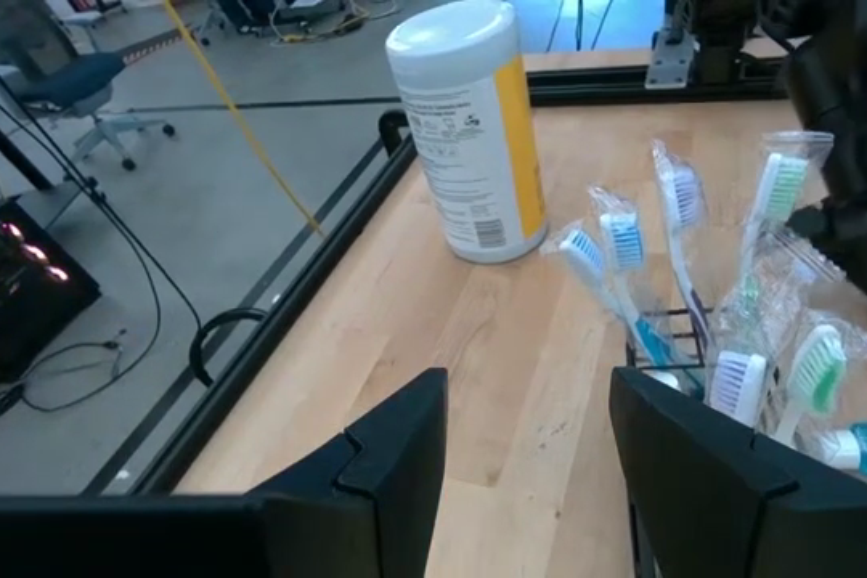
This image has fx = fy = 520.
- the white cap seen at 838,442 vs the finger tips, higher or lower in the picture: lower
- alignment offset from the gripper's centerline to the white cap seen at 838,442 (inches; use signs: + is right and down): 8.0, 5.2
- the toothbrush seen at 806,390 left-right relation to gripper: right
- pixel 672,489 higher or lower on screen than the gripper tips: lower
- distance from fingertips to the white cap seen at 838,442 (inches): 11.5
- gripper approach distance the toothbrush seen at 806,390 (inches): 2.4
